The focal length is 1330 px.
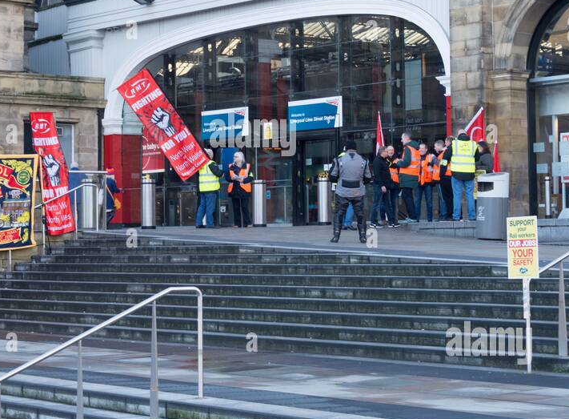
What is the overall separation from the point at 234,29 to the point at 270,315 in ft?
59.8

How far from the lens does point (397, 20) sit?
32.3 metres

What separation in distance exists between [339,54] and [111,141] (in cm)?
936

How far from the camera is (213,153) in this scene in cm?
3740

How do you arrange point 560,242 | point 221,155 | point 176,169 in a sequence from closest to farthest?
point 560,242 < point 176,169 < point 221,155

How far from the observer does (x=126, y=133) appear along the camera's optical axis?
4016 cm

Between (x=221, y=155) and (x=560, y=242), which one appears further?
(x=221, y=155)

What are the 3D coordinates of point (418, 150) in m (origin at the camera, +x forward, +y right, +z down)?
(28.02, 2.80, -1.24)

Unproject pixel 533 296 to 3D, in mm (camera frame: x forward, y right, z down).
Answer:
(17275, 3203, 1121)

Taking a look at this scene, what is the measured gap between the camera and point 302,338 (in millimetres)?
18004

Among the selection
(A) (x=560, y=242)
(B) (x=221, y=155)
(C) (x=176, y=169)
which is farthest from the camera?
(B) (x=221, y=155)

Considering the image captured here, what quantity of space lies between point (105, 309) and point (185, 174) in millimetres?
8877

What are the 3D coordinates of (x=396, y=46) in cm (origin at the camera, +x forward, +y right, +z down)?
(3226, 271, -396)

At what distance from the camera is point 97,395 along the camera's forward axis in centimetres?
1327

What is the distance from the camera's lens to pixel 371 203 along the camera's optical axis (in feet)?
106

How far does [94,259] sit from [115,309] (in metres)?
4.00

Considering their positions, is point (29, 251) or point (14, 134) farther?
point (14, 134)

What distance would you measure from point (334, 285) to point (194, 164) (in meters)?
11.6

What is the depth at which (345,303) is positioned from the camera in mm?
18835

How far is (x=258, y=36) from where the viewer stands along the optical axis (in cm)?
3591

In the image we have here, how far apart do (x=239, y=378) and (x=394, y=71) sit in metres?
18.8

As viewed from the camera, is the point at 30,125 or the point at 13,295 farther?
the point at 30,125

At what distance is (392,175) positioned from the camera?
28.0 m
